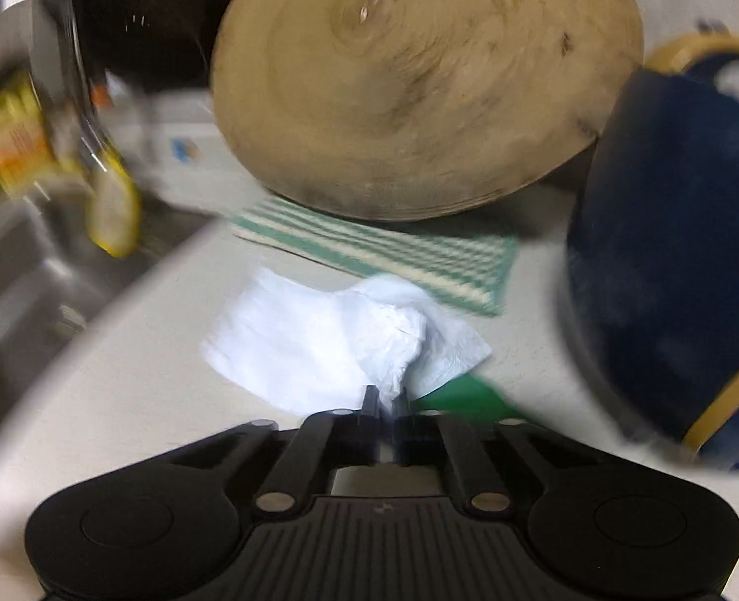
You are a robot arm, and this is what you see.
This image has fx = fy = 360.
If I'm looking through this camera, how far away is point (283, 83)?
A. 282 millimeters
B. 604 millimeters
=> A
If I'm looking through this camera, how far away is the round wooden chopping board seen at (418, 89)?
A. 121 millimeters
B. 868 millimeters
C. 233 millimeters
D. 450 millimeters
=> C
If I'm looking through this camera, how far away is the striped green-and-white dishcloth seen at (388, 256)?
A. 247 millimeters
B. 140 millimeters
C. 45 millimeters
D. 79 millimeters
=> A
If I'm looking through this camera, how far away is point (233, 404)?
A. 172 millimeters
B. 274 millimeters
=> A
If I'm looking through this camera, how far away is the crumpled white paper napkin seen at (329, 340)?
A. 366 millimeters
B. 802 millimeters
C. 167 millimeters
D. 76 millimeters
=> C
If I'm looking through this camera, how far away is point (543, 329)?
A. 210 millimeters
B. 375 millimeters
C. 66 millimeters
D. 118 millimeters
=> A
